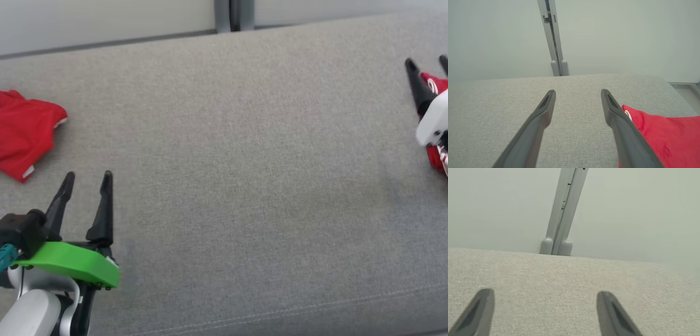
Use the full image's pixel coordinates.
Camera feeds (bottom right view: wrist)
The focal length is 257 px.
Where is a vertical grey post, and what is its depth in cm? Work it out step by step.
Location: (571, 182)
Endpoints: (559, 175), (585, 181)
Apparent size = √((585 − 559)² + (181 − 175)²) = 27 px
Real size ≈ 8.0 cm
Distance from the camera = focal length × real size ÷ apparent size = 257 × 8.0 ÷ 27 = 76.1 cm
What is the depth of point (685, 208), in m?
0.886
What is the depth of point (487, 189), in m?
0.726
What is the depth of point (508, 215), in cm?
78.5
